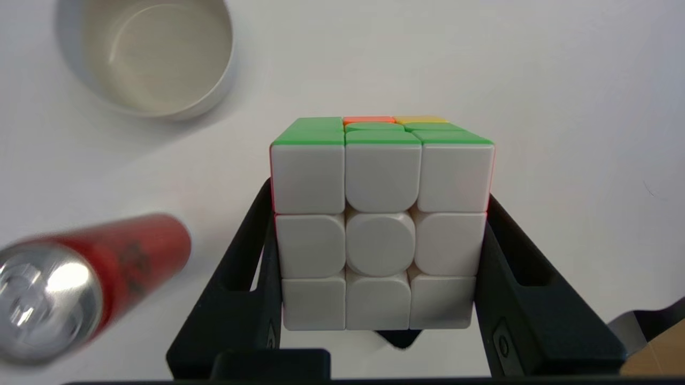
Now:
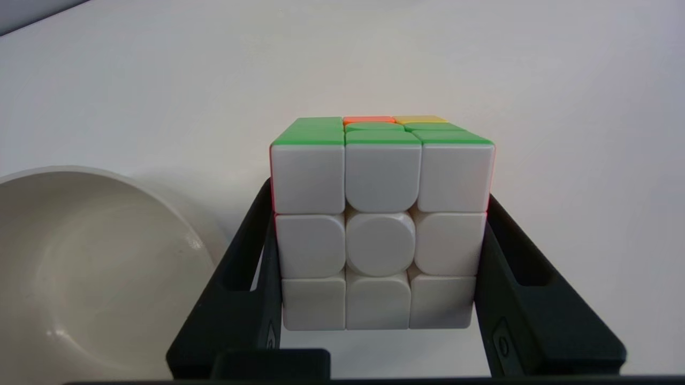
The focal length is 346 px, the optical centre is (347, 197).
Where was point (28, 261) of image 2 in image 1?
[98, 35]
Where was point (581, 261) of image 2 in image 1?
[450, 67]
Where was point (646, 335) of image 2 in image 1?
[489, 114]
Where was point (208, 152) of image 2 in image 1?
out of view
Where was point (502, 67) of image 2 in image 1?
out of view
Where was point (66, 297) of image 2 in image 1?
[121, 66]
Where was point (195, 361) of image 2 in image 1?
on the gripper
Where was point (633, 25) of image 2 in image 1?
out of view
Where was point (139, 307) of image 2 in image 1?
[169, 75]
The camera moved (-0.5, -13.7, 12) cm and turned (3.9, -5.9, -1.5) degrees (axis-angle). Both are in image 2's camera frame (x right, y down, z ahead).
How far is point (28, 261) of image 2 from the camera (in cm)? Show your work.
Same point in image 1: (98, 35)
Lens distortion: small
With the camera's turn undone = (98, 35) rotated by (-3.9, 5.9, 1.5) degrees = (158, 67)
Shift in y = 67 − 261 = -194 px
Pixels from centre = 67 − 197 = -130 px
Depth = (focal length × move down − pixels from centre × move ahead) / shift = (346 × (-13.7) − (-130) × 12) / (-194) = (-4740.2 − (-1560)) / (-194) = -3180.2 / (-194) = 16.4 cm
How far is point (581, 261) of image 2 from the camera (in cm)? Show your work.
Same point in image 1: (450, 67)
Lens distortion: small
With the camera's turn undone = (450, 67) rotated by (-3.9, 5.9, 1.5) degrees = (490, 92)
Shift in y = 92 − 261 = -169 px
Pixels from centre = 92 − 197 = -105 px
Depth = (focal length × move down − pixels from centre × move ahead) / shift = (346 × (-13.7) − (-105) × 12) / (-169) = (-4740.2 − (-1260)) / (-169) = -3480.2 / (-169) = 20.6 cm
